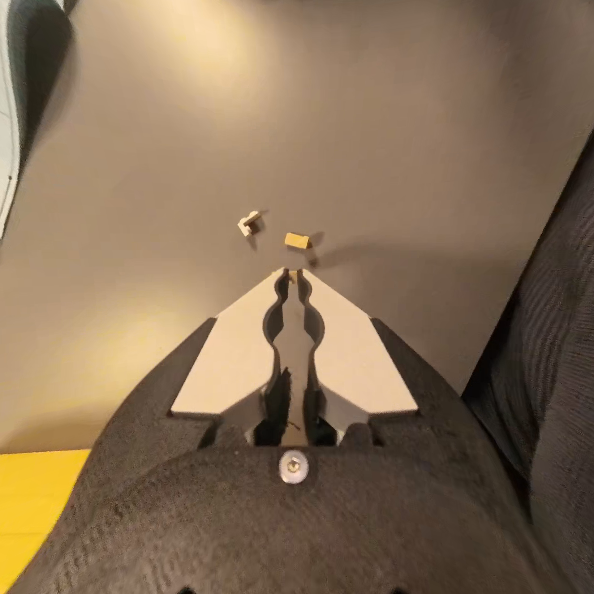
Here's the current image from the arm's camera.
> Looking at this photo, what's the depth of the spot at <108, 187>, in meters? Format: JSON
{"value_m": 0.183}
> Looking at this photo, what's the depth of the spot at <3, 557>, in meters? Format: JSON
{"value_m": 0.122}
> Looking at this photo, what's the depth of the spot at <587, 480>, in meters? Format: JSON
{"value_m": 0.091}
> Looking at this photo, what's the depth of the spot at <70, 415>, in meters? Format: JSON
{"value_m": 0.209}
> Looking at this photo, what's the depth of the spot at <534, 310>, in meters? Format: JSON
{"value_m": 0.160}
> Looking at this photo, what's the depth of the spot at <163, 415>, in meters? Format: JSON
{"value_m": 0.063}
